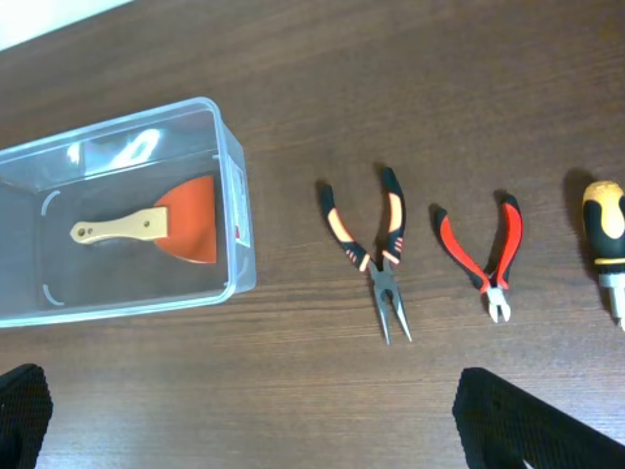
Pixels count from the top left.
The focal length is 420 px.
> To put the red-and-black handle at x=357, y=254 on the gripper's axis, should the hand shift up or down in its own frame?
down
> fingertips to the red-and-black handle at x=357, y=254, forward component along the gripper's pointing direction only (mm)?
289
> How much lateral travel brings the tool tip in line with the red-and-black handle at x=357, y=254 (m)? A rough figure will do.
right by 0.10
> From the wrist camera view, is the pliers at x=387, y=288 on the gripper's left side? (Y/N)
N
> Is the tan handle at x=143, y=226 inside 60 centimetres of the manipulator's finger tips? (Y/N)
Y
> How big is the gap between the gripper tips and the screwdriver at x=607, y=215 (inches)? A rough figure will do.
15
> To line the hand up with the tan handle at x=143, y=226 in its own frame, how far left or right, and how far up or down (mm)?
left by 124 / down by 118
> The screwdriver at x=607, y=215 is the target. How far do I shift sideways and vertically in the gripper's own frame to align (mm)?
right by 282 / down by 54
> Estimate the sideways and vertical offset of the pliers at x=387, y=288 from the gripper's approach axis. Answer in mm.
right by 126 / down by 140
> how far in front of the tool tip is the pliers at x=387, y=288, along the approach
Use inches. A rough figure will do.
11
